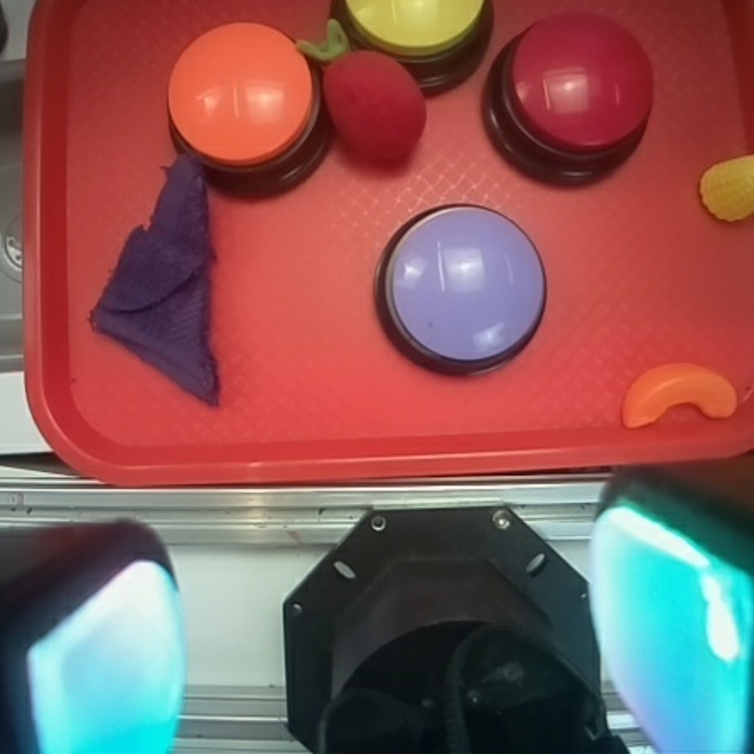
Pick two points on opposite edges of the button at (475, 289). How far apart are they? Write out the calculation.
Physical span ≈ 8.0 cm
Edge pixels: (377, 289), (545, 289)
Span in pixels = 545 - 377 = 168 px
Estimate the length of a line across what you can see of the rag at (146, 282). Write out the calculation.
Physical span ≈ 5.3 cm
Edge pixels: (107, 284), (210, 280)
Span in pixels = √((210 - 107)² + (284 - 280)²) = 103 px
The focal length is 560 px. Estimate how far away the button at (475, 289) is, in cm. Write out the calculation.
Distance from the camera = focal length × physical span / span in pixels = 560 × 8.0 / 168 = 26.7 cm
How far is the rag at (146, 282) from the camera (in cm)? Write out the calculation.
Distance from the camera = focal length × physical span / span in pixels = 560 × 5.3 / 103 = 28.8 cm
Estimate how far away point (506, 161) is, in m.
0.29
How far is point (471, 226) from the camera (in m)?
0.26
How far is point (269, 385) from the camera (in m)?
0.29
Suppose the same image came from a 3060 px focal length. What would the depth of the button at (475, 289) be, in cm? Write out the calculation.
Distance from the camera = focal length × physical span / span in pixels = 3060 × 8.0 / 168 = 145.7 cm
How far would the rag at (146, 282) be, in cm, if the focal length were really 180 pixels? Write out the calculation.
Distance from the camera = focal length × physical span / span in pixels = 180 × 5.3 / 103 = 9.3 cm
